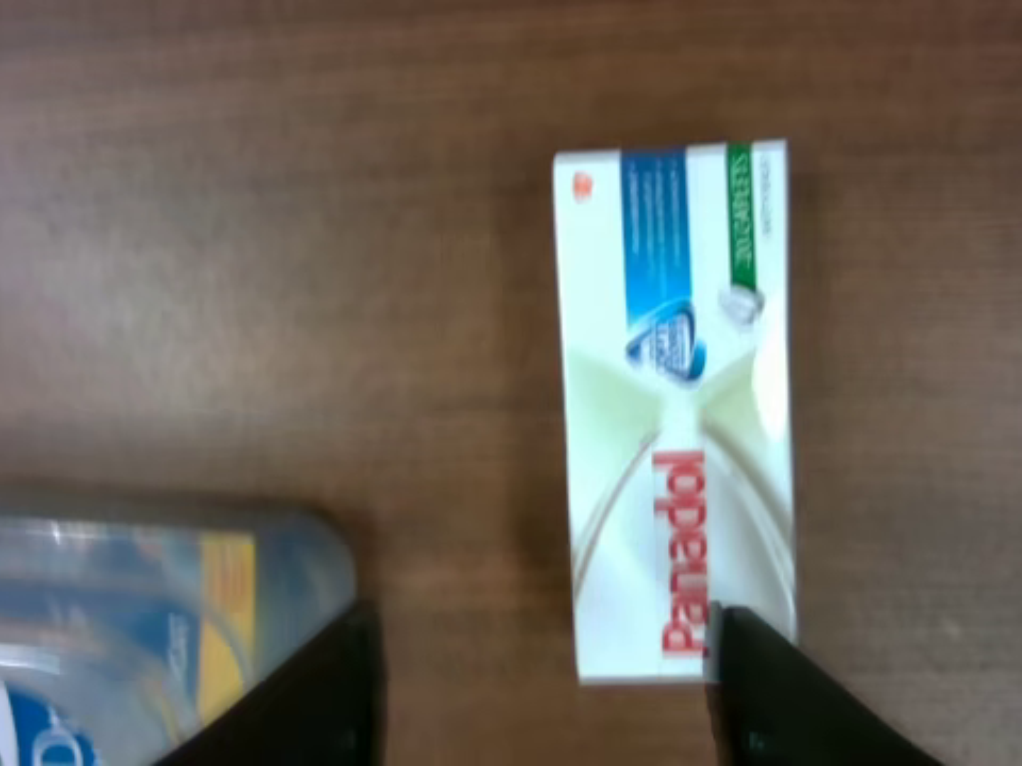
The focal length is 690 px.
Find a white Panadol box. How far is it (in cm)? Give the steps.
Pixel: (676, 405)
Edge pixels: (669, 149), (692, 681)
Apparent size = sqrt((692 - 669)^2 + (681 - 149)^2) = 532 px
Real size: about 12.2 cm
Depth = focal length * real size / apparent size = 690 * 12.2 / 532 = 15.8 cm
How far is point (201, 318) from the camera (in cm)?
18.1
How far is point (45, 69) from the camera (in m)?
0.18
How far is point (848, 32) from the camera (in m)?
0.17
